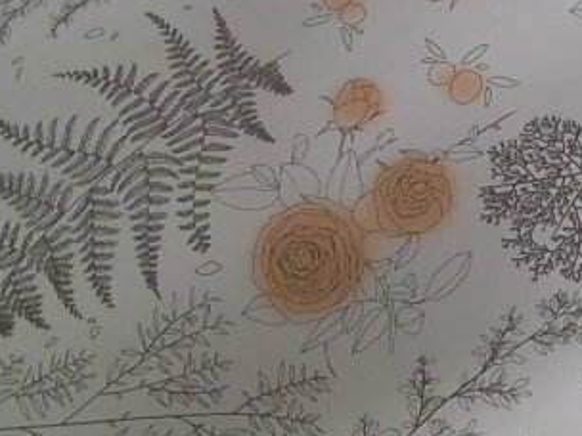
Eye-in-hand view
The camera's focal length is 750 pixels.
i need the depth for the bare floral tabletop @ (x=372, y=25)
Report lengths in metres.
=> 0.270 metres
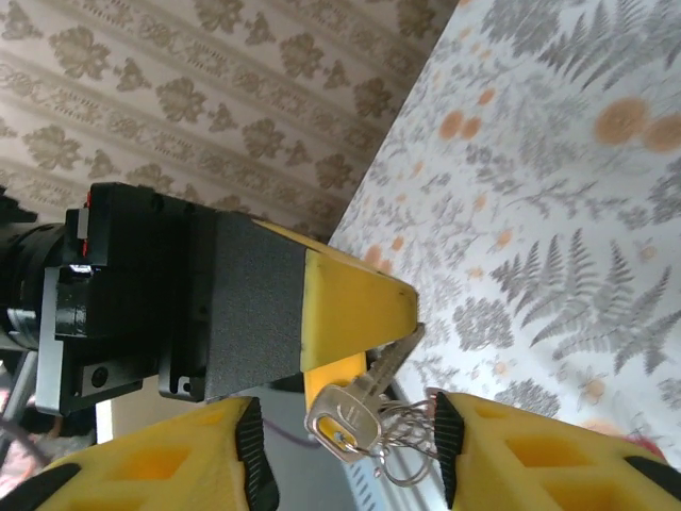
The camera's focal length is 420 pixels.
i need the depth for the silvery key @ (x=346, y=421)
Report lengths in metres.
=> 0.134 metres
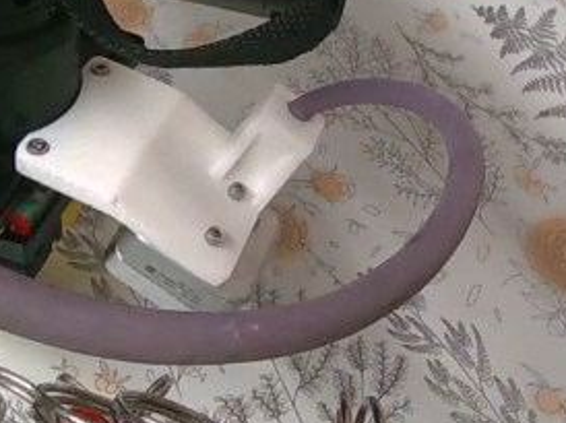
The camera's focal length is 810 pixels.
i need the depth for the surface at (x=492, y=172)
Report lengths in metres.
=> 0.399 metres
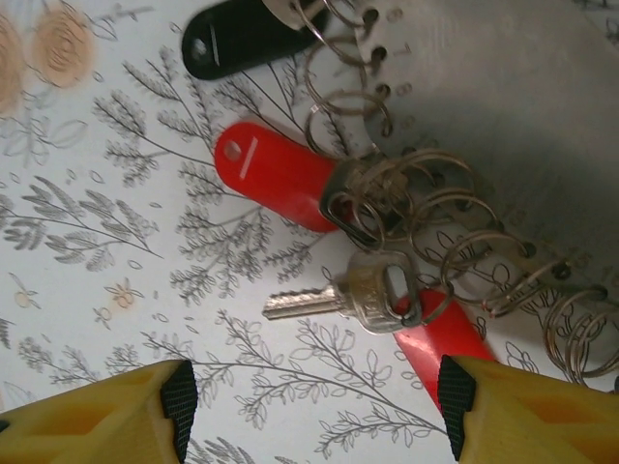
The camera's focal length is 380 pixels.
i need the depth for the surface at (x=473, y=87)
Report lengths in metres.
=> 0.096 metres
